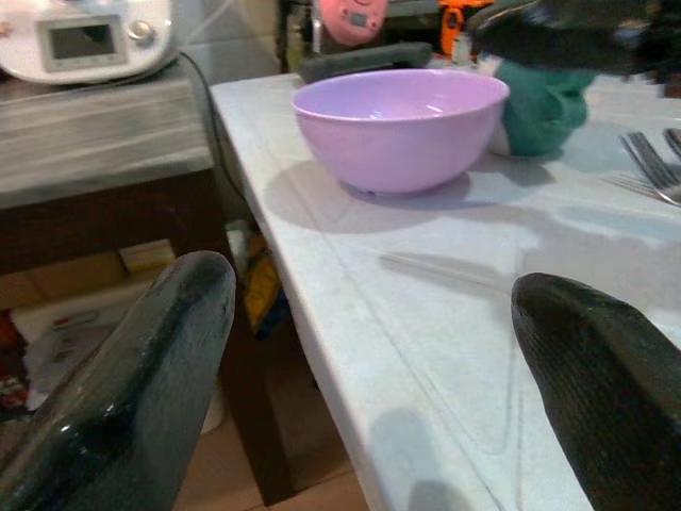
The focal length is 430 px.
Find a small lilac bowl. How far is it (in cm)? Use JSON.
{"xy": [394, 132], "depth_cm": 23.2}
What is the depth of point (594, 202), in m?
0.262
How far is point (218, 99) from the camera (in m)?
0.587
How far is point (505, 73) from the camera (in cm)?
29.3
